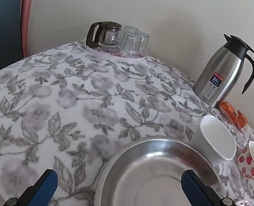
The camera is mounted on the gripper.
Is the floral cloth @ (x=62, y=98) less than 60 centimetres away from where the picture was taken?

yes

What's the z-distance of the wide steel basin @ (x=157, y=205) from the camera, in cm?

Maybe 18.1 centimetres.

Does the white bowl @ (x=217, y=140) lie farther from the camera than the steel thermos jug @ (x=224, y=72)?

no

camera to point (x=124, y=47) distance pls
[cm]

52.4 centimetres.

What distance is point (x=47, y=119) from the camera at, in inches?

It's roughly 9.7 inches from the lens.

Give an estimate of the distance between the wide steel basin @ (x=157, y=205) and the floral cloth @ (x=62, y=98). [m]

Around 0.279 metres, point to point.

